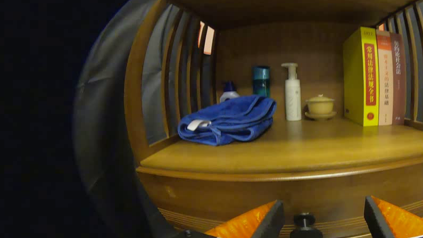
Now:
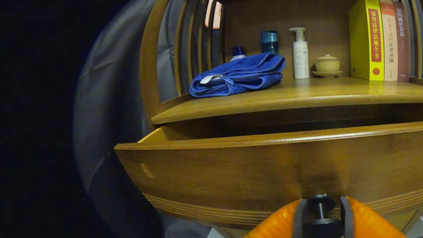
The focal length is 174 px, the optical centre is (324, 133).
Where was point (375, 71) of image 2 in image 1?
[370, 116]
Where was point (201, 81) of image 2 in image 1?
[188, 126]
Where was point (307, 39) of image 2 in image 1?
[299, 76]
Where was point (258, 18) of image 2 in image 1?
[249, 50]
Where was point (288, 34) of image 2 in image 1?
[280, 70]
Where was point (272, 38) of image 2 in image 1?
[264, 75]
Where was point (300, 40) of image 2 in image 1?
[292, 78]
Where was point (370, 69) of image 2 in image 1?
[364, 114]
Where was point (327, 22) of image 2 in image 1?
[321, 57]
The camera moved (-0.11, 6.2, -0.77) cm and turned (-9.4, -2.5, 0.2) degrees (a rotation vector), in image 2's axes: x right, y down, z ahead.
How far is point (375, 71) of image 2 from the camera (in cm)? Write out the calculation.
Match in image 1: (370, 116)
Lens distortion: too large to triangulate
Depth: about 40.2 cm
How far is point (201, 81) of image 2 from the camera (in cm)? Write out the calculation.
Match in image 1: (188, 126)
Lens distortion: too large to triangulate
Depth: about 27.0 cm
